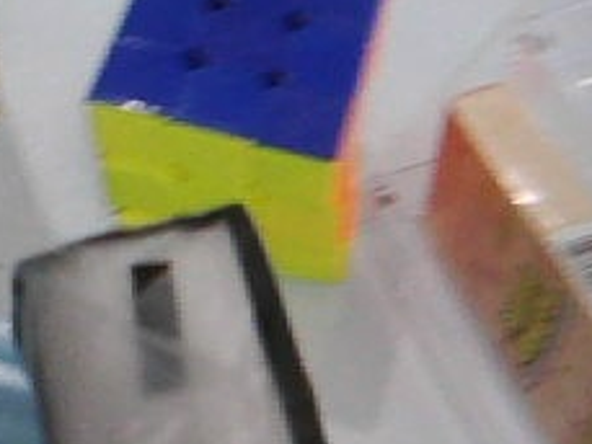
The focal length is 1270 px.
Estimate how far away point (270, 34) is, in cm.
44.2
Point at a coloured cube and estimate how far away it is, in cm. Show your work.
Location: (231, 78)
Opposite edges: (99, 75), (356, 133)
Apparent size = sqrt((356 - 99)**2 + (133 - 75)**2) = 263 px
Actual size ~ 8.9 cm
Depth = focal length * actual size / apparent size = 1270 * 8.9 / 263 = 43.0 cm
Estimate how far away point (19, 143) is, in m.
0.532
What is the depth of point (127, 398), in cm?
10.7
